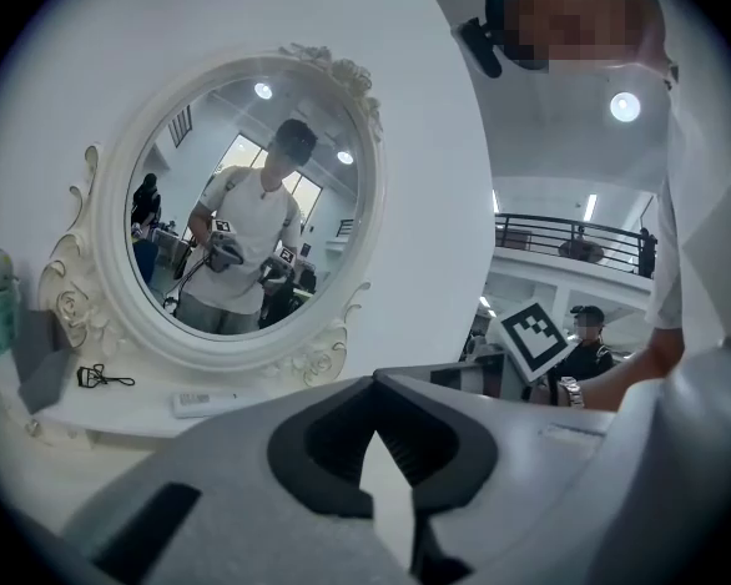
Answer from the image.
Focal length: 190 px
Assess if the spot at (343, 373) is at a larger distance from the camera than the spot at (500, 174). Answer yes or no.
no

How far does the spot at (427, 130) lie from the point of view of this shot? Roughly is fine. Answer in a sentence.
From where the picture was taken, the spot at (427, 130) is about 51 cm away.

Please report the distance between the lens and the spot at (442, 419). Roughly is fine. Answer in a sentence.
The spot at (442, 419) sits 6 cm from the camera.

